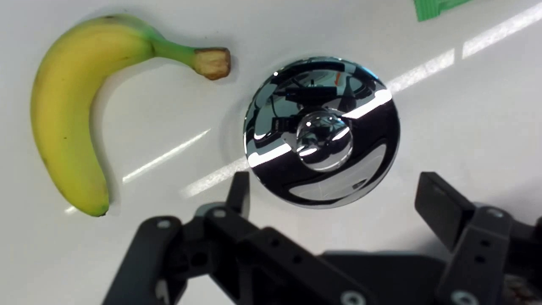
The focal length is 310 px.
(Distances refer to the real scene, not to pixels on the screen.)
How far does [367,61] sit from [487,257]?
0.193 meters

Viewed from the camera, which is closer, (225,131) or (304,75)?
(304,75)

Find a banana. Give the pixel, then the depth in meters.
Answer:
[64,114], 0.243 meters

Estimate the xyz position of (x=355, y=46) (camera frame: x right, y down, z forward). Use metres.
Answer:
(0.065, -0.085, 0.246)

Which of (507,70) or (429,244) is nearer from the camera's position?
(507,70)

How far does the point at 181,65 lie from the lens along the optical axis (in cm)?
25.7

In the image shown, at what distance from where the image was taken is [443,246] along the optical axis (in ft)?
0.947

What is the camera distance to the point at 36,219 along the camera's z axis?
30.5 centimetres

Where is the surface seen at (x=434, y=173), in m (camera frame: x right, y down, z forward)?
(0.079, 0.010, 0.153)

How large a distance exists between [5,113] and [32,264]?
158 millimetres

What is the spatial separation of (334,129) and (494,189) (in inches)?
6.46

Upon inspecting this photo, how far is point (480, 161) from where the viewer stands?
10.47 inches

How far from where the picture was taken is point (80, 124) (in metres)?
0.254

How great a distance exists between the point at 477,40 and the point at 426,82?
0.047 m

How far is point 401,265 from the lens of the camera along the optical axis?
0.301 ft

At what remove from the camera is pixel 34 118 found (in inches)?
9.46

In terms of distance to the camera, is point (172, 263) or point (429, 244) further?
point (429, 244)

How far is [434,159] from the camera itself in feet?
0.878
